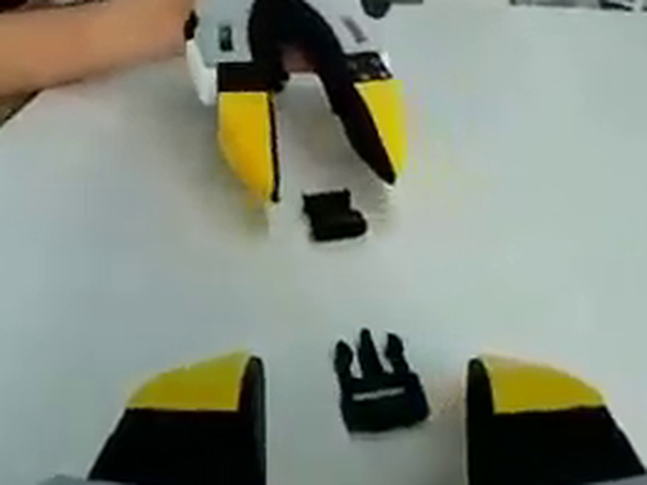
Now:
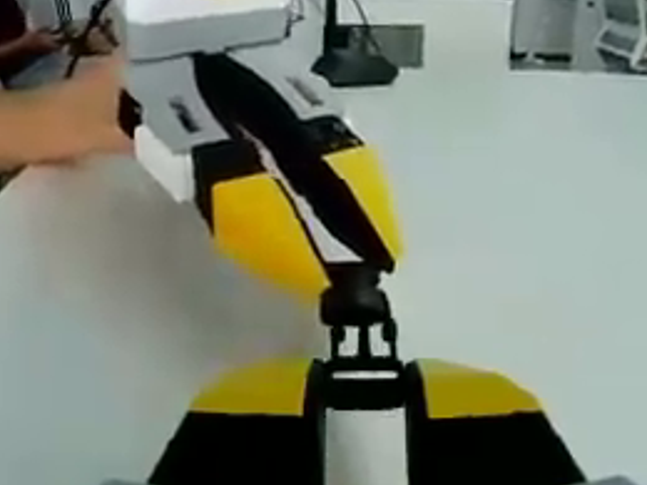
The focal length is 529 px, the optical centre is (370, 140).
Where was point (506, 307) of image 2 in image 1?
[483, 194]
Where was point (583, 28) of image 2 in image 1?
out of view
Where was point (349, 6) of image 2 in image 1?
out of view
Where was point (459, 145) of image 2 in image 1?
[446, 67]
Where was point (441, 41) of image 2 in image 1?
out of view
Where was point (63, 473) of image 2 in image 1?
[50, 341]
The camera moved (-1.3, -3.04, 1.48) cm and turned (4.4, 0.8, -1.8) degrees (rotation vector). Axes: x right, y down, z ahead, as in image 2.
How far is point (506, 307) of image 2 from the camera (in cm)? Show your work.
Same point in image 1: (483, 194)
Lens distortion: too large to triangulate
Depth by eye ≈ 22.6 cm
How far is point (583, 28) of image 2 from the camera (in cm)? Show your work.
Same point in image 1: out of view, so can't triangulate
Depth by eye ≈ 375.5 cm
